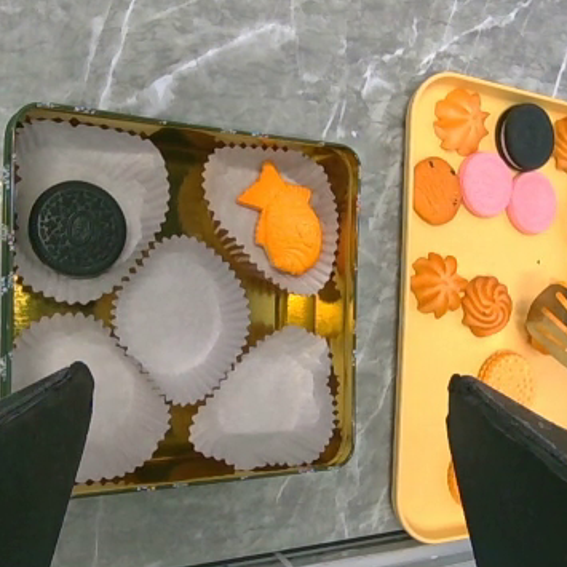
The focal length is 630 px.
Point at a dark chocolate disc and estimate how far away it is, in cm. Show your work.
Location: (75, 222)
Edges: (33, 206), (120, 250)
Size in the image = sqrt((120 - 33)^2 + (250 - 206)^2) = 97 px
Actual size ≈ 4.4 cm
Distance from the camera = focal length * actual size / size in the image = 630 * 4.4 / 97 = 28.6 cm
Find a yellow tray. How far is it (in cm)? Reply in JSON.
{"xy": [438, 350], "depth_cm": 41.7}
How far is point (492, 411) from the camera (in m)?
0.119
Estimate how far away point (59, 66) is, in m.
0.312
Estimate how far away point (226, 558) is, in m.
0.357
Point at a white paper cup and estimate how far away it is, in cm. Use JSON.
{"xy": [128, 425], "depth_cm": 30.3}
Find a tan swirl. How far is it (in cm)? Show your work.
Location: (487, 302)
Edges: (487, 277), (487, 336)
Size in the image = 336 - 277 = 59 px
Actual size ≈ 4.0 cm
Distance from the camera = focal length * actual size / size in the image = 630 * 4.0 / 59 = 42.7 cm
